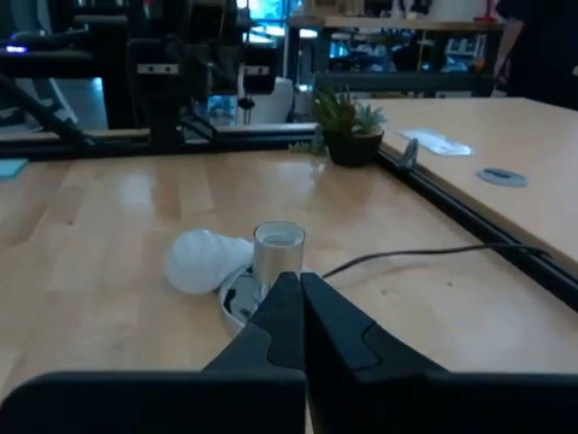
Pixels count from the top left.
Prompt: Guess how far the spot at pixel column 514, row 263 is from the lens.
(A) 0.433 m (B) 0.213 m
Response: A

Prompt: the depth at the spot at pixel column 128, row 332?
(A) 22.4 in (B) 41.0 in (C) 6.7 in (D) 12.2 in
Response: D

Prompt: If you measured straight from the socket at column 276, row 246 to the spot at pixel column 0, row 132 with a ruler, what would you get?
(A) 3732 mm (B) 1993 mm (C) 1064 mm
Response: B

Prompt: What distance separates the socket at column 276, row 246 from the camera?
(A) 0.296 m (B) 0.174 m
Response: A

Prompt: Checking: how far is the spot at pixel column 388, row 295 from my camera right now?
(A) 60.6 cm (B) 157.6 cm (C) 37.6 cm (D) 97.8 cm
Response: C

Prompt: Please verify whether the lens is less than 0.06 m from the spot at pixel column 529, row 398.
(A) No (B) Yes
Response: B

